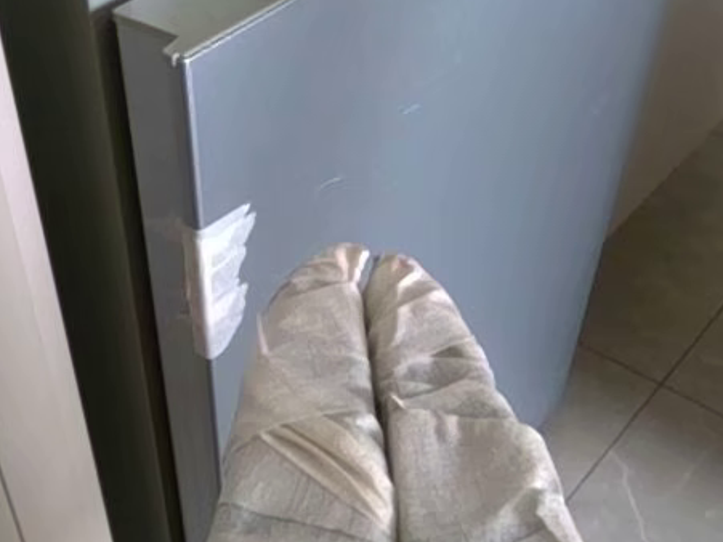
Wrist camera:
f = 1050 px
real distance the spot at pixel column 239, row 56 to the spot at pixel column 533, row 72: 13.4 inches
real distance the spot at pixel column 313, row 125 to the spot at pixel column 15, row 0: 6.5 inches
real distance the spot at pixel column 246, row 177 to the spot at pixel column 154, row 470: 10.0 inches
the spot at pixel column 239, row 56 depth (from camera): 19.0 inches
depth reading for the spot at pixel column 313, row 125: 22.3 inches
farther from viewpoint the spot at pixel column 154, row 470 vs the spot at pixel column 246, row 177: the spot at pixel column 154, row 470
the spot at pixel column 185, row 116 camera distance: 18.5 inches
depth reading for the spot at pixel column 15, row 0: 18.9 inches
